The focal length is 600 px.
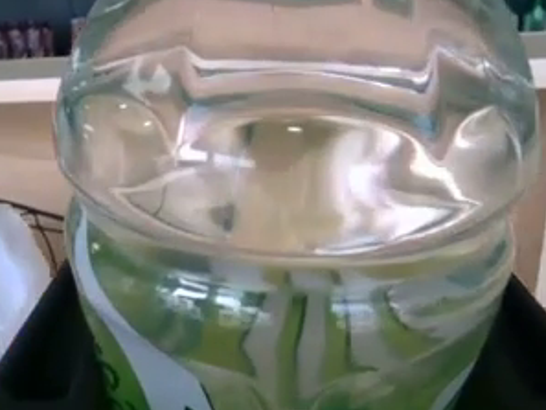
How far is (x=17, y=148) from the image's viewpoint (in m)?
0.618

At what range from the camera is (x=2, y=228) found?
0.407 metres

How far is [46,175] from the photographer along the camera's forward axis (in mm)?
620

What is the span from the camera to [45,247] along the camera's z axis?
0.586 metres

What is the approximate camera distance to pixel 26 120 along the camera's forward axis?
600 mm

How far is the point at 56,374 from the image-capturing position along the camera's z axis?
3.26 inches
